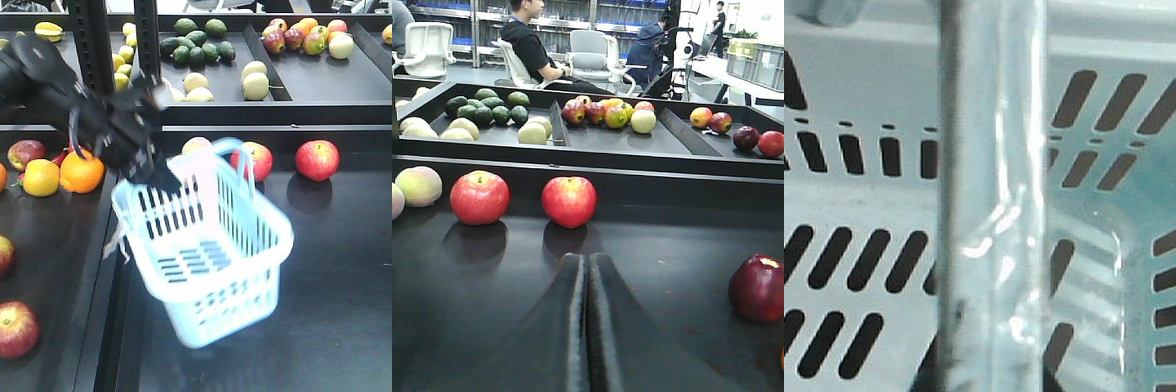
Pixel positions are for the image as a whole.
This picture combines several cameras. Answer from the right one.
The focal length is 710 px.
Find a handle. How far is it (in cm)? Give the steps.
Position in the image: (993, 283)
Edges: (939, 268), (1045, 268)
Apparent size = 1045 - 939 = 106 px
Actual size: about 1.3 cm
Depth = focal length * actual size / apparent size = 710 * 1.3 / 106 = 8.7 cm
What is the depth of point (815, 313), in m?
0.33
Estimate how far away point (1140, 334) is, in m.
0.33
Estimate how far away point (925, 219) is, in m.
0.34
